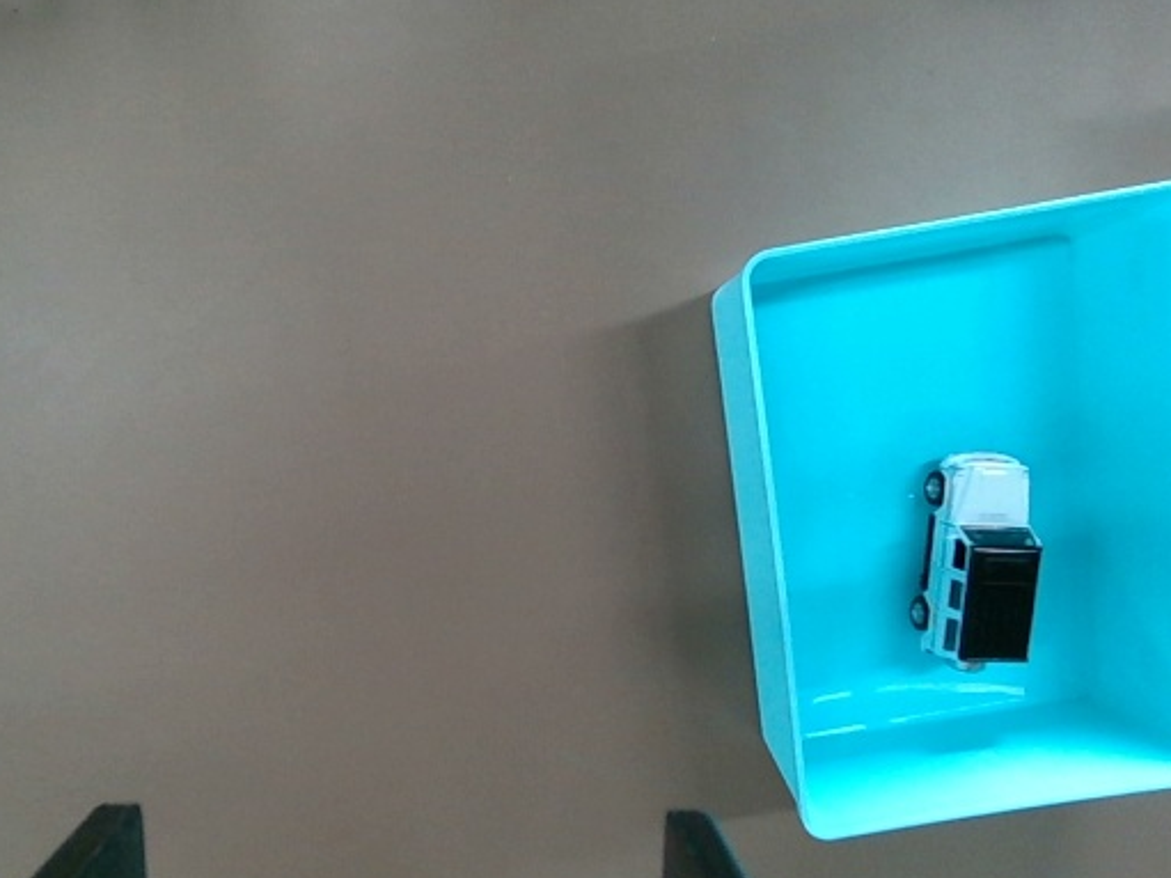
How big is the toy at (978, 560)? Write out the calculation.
Real span ~ 13.3 cm
Endpoints: (966, 671), (990, 452)
Apparent span = sqrt((990 - 966)**2 + (671 - 452)**2) = 220 px
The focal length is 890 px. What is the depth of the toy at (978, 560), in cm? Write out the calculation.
Distance = focal length * real span / apparent span = 890 * 13.3 / 220 = 53.8 cm
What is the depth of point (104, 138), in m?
0.53
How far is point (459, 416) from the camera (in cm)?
55.2
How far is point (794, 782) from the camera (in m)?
0.50
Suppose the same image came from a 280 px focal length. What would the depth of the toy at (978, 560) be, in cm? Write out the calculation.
Distance = focal length * real span / apparent span = 280 * 13.3 / 220 = 16.9 cm
